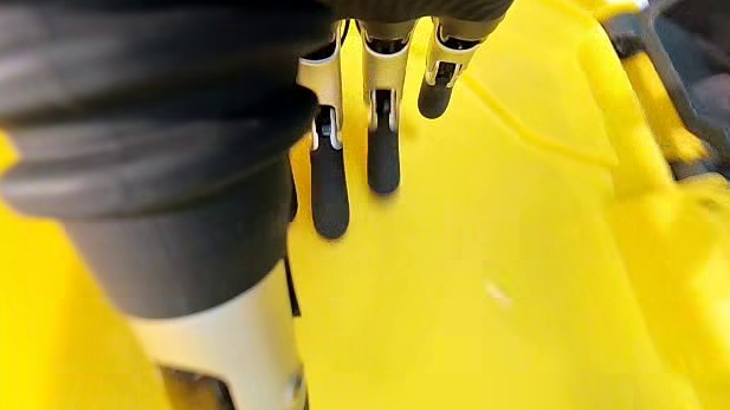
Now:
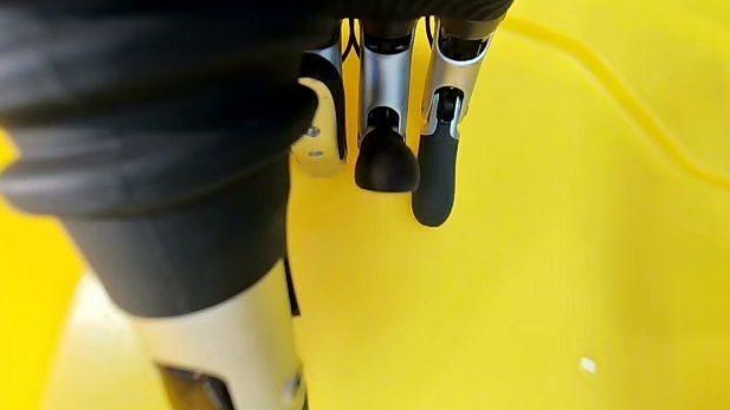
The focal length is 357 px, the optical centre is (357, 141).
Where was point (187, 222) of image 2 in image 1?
on the gripper
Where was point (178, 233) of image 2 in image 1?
on the gripper
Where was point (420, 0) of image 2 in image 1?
on the gripper
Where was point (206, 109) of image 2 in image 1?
on the gripper
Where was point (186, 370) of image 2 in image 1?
on the gripper
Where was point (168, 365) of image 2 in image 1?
on the gripper
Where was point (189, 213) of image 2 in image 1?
on the gripper
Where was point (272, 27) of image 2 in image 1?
on the gripper
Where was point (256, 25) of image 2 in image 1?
on the gripper
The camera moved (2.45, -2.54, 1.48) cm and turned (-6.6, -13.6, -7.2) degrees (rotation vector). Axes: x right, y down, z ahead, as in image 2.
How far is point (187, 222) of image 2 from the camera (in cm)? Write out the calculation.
Match in image 1: it moves with the camera, so can't triangulate
Depth by eye ≈ 5.2 cm
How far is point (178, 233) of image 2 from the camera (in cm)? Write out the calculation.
Match in image 1: it moves with the camera, so can't triangulate
Depth by eye ≈ 5.2 cm
